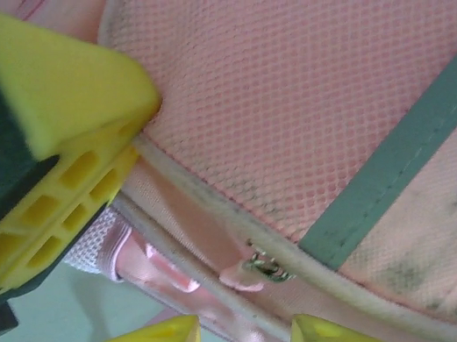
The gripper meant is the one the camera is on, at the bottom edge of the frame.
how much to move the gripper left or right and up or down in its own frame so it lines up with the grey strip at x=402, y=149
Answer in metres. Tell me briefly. Shift 0.036 m right and 0.049 m up.
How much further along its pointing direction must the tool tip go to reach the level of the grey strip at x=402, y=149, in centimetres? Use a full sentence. The approach depth from the fingertips to the grey strip at x=402, y=149 is about 0.9 cm.
